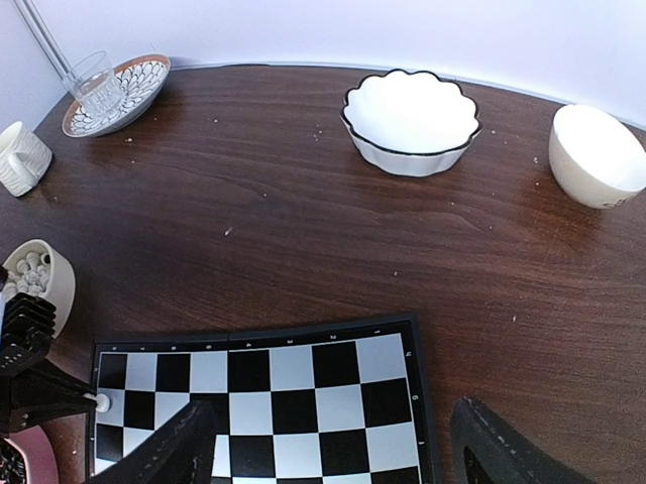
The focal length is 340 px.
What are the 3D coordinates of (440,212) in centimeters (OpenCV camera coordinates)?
(10.3, -2.5, 30.3)

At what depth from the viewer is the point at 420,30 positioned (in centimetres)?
39.0

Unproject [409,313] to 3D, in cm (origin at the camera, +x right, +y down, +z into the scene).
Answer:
(6.4, 5.7, 26.0)

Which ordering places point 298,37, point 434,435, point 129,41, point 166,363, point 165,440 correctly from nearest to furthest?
point 165,440, point 434,435, point 166,363, point 298,37, point 129,41

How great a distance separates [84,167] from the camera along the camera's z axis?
40.7 cm

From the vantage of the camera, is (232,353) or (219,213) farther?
(219,213)

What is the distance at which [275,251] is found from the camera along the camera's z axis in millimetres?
301

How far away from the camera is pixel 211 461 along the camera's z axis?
3.51 inches

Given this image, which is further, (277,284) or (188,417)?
(277,284)

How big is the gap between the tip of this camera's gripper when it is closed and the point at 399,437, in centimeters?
13.8

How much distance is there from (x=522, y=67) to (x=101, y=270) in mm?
584

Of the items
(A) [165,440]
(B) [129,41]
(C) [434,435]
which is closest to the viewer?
(A) [165,440]

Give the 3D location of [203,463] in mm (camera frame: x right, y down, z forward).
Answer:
(-37, 67, 82)

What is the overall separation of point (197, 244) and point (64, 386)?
180 millimetres

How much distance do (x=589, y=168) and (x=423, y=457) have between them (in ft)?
1.09

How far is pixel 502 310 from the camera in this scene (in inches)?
9.85

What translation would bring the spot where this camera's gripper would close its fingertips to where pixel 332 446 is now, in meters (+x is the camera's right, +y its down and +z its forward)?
(0.001, 0.083, 0.108)

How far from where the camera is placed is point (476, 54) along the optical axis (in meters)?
0.39

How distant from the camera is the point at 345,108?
32.4cm

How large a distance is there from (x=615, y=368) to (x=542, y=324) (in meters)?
0.09

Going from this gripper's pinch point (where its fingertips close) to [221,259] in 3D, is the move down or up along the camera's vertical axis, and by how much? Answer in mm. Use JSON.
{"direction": "up", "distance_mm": 37}

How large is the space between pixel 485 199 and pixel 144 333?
0.34 metres

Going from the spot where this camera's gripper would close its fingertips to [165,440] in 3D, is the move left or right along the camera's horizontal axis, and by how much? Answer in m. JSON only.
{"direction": "left", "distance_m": 0.041}

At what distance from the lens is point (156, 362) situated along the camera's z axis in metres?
0.24

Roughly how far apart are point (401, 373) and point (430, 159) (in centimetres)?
18.2

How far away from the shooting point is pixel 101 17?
0.46m

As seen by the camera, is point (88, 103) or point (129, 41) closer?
point (88, 103)
